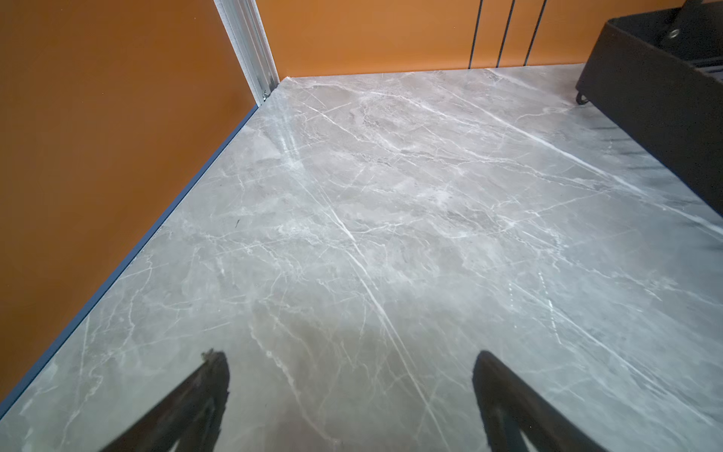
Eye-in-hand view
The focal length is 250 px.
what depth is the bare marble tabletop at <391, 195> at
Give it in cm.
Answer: Roughly 22.2 cm.
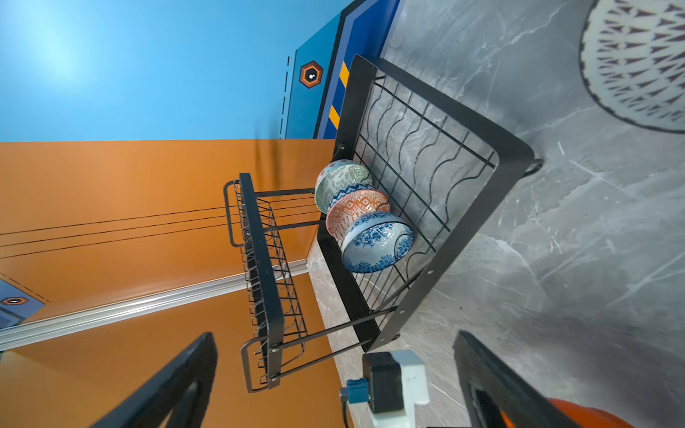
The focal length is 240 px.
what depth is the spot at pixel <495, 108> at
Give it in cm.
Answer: Roughly 26.1 cm.
